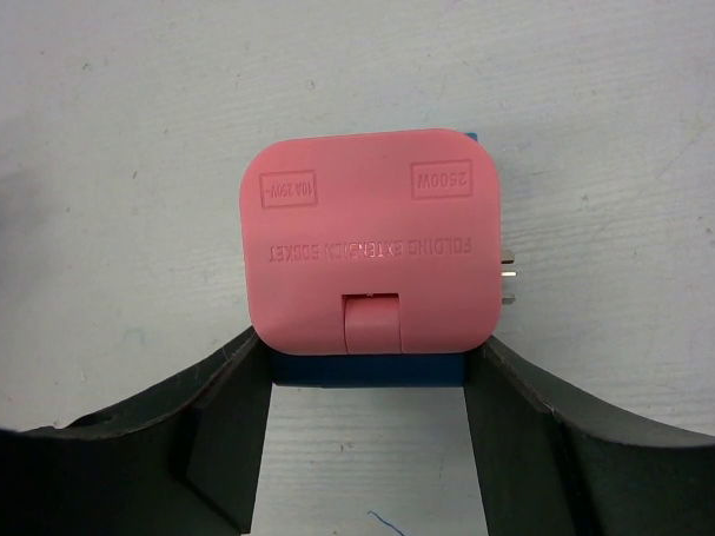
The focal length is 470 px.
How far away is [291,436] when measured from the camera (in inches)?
8.00

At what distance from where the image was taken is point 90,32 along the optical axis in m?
0.254

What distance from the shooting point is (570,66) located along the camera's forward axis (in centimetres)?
18.3

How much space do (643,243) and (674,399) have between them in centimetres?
5.9

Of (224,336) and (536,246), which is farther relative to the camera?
(224,336)

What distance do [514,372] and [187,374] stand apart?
0.071 meters

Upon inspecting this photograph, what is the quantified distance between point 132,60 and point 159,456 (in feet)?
0.783

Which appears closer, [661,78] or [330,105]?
[661,78]

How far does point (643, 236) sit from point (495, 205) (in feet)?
0.326

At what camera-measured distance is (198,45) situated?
23.4 cm

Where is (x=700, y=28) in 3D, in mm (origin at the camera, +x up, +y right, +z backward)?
(91, 130, -172)

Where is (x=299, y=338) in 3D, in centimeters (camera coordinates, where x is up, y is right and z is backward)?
(-1.8, -1.5, -11.9)

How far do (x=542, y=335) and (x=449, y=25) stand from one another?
136mm

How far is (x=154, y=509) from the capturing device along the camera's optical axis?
0.067m

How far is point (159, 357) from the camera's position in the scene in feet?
0.740

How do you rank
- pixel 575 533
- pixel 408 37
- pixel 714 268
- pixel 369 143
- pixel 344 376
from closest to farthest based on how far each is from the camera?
pixel 575 533 → pixel 369 143 → pixel 344 376 → pixel 714 268 → pixel 408 37

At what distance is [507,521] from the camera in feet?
0.318

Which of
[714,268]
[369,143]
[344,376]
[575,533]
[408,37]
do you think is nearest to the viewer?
[575,533]

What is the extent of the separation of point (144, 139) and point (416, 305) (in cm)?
19.1

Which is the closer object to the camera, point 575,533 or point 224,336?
point 575,533

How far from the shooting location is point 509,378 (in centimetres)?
9.6

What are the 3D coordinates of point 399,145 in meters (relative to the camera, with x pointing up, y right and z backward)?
(0.029, 0.010, -0.110)

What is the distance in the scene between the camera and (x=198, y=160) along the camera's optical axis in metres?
0.228
